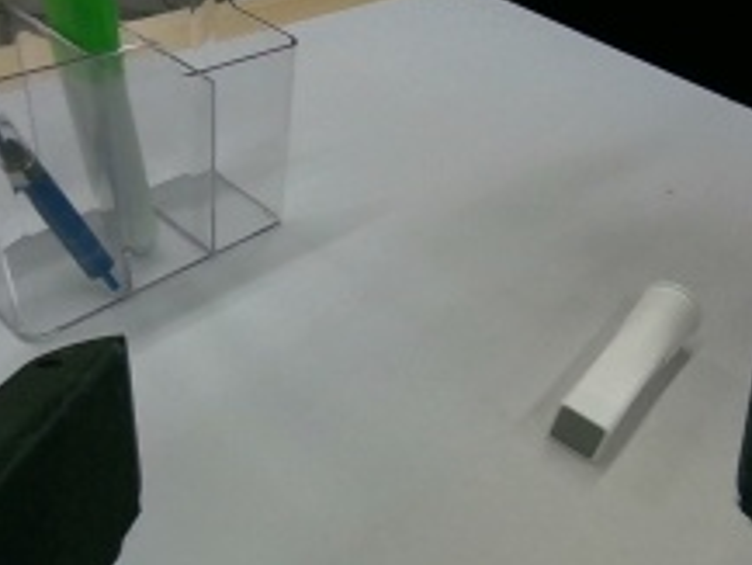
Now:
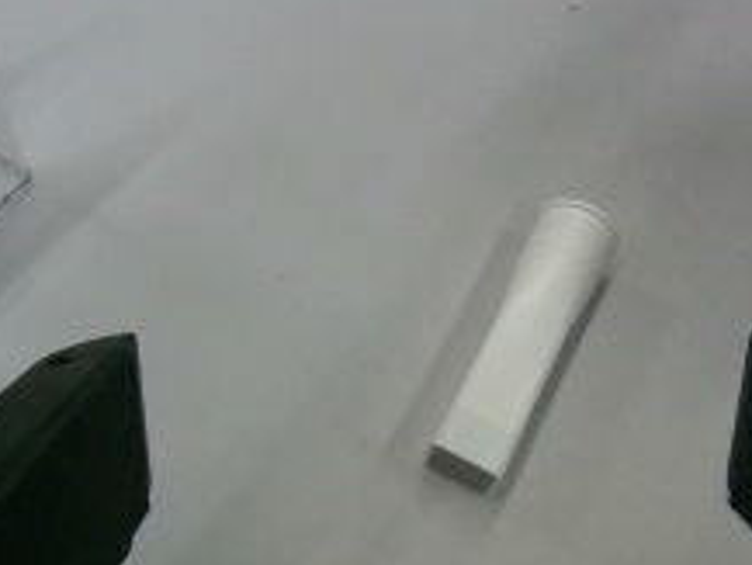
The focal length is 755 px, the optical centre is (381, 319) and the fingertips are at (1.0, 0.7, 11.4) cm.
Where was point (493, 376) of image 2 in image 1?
[605, 373]
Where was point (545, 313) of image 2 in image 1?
[644, 346]
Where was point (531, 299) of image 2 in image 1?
[635, 336]
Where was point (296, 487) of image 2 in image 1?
[452, 431]
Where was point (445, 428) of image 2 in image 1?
[569, 397]
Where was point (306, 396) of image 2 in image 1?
[463, 379]
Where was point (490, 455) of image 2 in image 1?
[601, 417]
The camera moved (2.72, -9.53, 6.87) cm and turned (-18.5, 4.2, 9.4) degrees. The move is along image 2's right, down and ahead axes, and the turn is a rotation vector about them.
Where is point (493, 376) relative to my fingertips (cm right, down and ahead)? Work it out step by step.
In image 1: (605, 373)
Lens distortion: small
With the camera's turn undone = (605, 373) rotated by (18.5, -4.2, -9.4) degrees = (538, 93)
Disparity in y = 93 - 376 = -283 px
Pixels from centre = 93 - 319 = -226 px
Depth = (focal length * move down - pixels from centre * move ahead) / disparity = (755 * (-9.53) - (-226) * 6.87) / (-283) = (-7195.15 - (-1552.62)) / (-283) = -5642.53 / (-283) = 19.9 cm
Right of the camera = (x - centre x) * depth / focal length = (493 - 381) * 19.9 / 755 = 3.0 cm
Down from the camera = (y - centre y) * depth / focal length = (376 - 319) * 19.9 / 755 = 1.5 cm
Offset = (right, down, depth) - fingertips = (3.0, 1.5, 19.9) - (1.0, 0.7, 11.4) = (2.0, 0.8, 8.5) cm
Is that point where the fingertips would close? no
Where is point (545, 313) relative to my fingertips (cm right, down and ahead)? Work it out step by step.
In image 1: (644, 346)
Lens distortion: small
With the camera's turn undone = (644, 346) rotated by (18.5, -4.2, -9.4) degrees = (575, 58)
Disparity in y = 58 - 313 = -255 px
Pixels from centre = 58 - 319 = -261 px
Depth = (focal length * move down - pixels from centre * move ahead) / disparity = (755 * (-9.53) - (-261) * 6.87) / (-255) = (-7195.15 - (-1793.07)) / (-255) = -5402.08 / (-255) = 21.2 cm
Right of the camera = (x - centre x) * depth / focal length = (545 - 381) * 21.2 / 755 = 4.6 cm
Down from the camera = (y - centre y) * depth / focal length = (313 - 319) * 21.2 / 755 = -0.2 cm
Offset = (right, down, depth) - fingertips = (4.6, -0.2, 21.2) - (1.0, 0.7, 11.4) = (3.6, -0.9, 9.8) cm
Is that point where the fingertips would close? no
